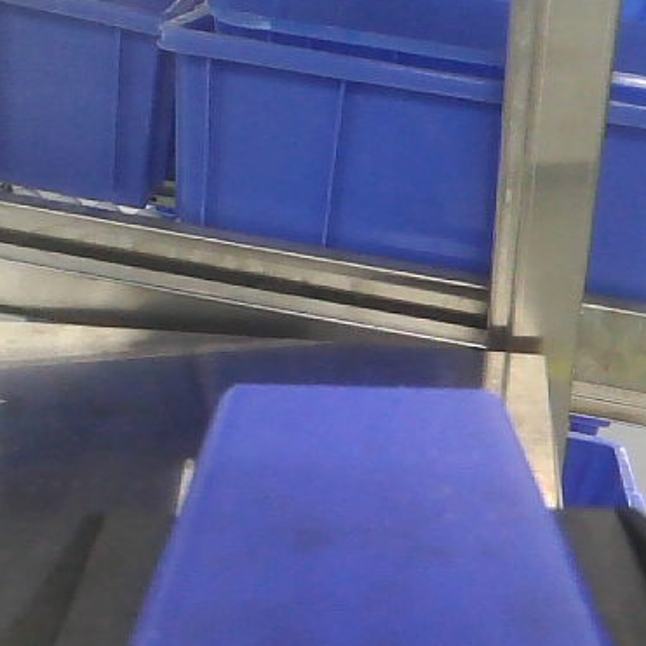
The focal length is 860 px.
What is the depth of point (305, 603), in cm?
8.0
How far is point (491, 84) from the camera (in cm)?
57.7
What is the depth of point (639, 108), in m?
0.57
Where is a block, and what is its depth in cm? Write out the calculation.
Position in the image: (361, 643)
Endpoints: (152, 583), (582, 583)
Size in pixels = 582 - 152 = 430 px
Physical size ≈ 4.1 cm
Depth = focal length × physical size / size in pixels = 860 × 4.1 / 430 = 8.2 cm
